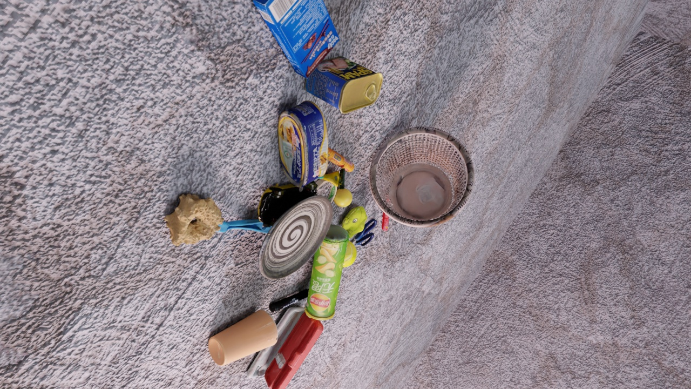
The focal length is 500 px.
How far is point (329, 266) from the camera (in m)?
1.070
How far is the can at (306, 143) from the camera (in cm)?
81.4
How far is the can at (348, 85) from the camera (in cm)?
80.4
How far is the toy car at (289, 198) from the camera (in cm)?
88.7
